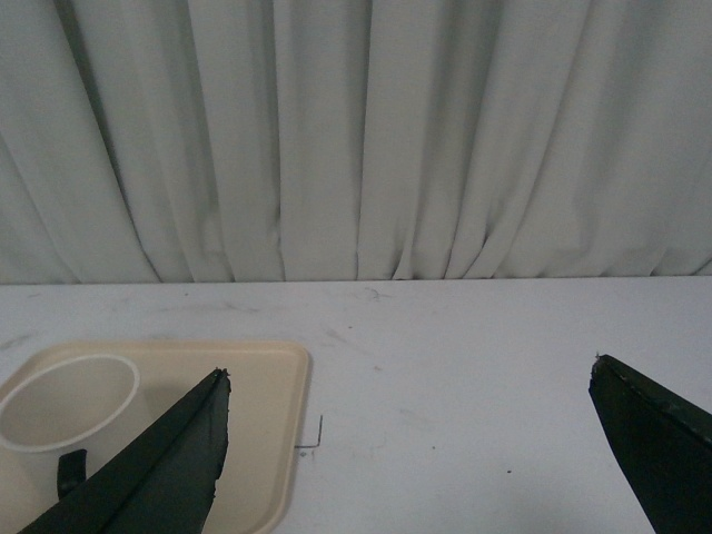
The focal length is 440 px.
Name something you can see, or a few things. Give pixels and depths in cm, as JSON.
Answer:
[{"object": "mug", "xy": [67, 402], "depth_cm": 36.1}, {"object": "plate", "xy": [268, 389], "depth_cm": 44.9}]

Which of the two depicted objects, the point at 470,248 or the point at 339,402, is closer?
the point at 339,402

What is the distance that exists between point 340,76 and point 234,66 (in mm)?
106

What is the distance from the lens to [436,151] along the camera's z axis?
0.511 metres

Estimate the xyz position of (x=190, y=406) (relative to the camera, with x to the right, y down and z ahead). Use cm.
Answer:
(-3.1, 2.5, 8.3)

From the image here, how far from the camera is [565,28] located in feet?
1.375

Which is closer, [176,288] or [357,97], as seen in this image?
[357,97]

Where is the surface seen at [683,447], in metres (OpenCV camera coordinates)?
(0.055, 0.029, 0.073)

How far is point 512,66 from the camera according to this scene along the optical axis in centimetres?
43.9

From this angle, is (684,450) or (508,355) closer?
(684,450)

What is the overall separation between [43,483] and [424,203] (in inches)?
17.57

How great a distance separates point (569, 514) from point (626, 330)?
277 mm

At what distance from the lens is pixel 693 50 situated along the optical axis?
442 millimetres

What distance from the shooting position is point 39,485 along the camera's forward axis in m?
0.308

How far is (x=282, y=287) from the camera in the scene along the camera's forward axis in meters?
0.620

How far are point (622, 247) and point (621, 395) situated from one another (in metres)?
0.595

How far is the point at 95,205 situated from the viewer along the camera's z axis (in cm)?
54.5

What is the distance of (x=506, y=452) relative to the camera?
386 mm
